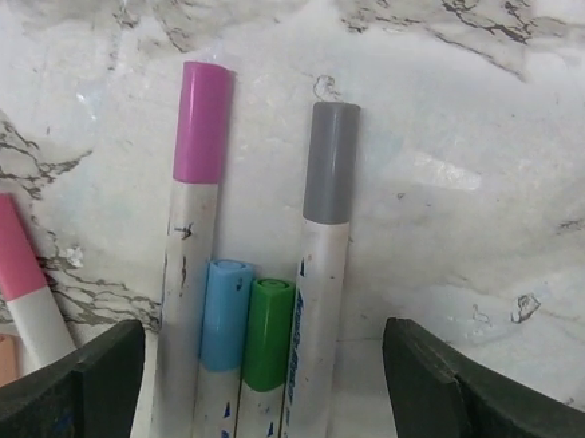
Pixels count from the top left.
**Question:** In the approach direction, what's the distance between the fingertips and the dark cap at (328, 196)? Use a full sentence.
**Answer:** The forward offset of the dark cap at (328, 196) from the gripper's fingertips along the approach axis is 1.9 centimeters.

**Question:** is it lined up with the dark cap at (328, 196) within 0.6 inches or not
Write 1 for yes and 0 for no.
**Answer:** 0

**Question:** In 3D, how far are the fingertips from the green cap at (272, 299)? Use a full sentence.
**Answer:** The green cap at (272, 299) is located 1.0 centimeters from the end effector's fingertips.

